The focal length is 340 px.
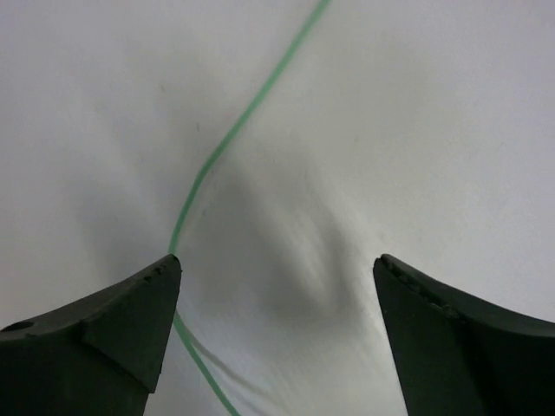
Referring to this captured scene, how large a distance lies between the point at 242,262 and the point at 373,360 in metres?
0.090

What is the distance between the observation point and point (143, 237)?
19.0cm

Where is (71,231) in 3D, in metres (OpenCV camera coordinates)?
(-0.118, 0.012, 0.190)

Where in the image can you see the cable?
(234, 130)

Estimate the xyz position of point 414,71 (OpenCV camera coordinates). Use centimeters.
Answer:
(7.6, -8.0, 19.4)

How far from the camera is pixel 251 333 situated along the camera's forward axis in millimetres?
187

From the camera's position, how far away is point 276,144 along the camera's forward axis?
0.631 ft

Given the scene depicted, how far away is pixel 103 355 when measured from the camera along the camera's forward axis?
8.3cm

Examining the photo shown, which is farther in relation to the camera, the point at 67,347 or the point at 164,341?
the point at 164,341

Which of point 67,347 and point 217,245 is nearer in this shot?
point 67,347

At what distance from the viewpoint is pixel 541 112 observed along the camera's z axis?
19.3 centimetres

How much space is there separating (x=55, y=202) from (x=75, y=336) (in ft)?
0.486

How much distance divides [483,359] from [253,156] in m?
0.148

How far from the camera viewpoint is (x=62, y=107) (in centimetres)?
19.4

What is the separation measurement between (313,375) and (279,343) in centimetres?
2.6

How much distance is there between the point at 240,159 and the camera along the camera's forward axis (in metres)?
0.192

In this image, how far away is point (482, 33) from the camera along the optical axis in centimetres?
19.5
